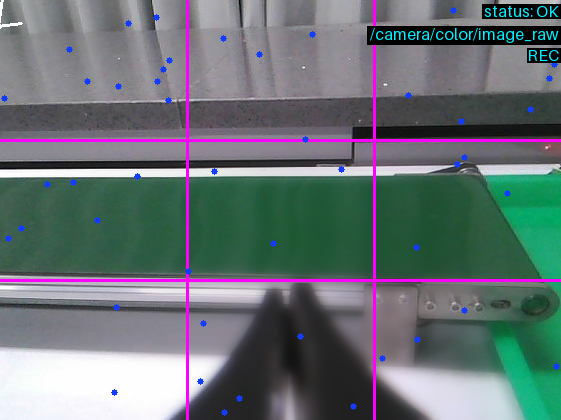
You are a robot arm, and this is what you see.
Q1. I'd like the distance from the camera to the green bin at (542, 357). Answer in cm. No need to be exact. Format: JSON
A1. {"answer_cm": 32}

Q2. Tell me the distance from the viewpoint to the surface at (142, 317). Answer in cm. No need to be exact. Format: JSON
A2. {"answer_cm": 38}

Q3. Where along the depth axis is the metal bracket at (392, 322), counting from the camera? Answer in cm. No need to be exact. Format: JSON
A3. {"answer_cm": 30}

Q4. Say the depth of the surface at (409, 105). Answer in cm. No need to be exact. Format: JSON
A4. {"answer_cm": 55}

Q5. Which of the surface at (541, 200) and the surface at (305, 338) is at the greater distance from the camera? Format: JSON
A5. {"answer": "surface at (541, 200)"}

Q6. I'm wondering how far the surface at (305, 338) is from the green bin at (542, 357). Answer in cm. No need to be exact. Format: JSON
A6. {"answer_cm": 29}

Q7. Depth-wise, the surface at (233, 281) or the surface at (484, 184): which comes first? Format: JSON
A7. {"answer": "surface at (233, 281)"}

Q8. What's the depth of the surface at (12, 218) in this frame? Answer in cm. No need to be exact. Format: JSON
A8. {"answer_cm": 39}

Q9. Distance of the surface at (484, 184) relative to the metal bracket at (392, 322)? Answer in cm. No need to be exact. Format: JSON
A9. {"answer_cm": 17}

